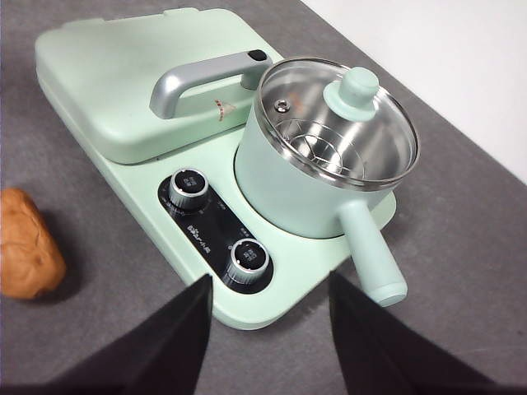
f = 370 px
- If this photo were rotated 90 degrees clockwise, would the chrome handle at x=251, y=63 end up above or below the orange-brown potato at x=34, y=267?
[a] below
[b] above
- a
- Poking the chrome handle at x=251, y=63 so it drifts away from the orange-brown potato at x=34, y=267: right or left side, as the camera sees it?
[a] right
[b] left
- b
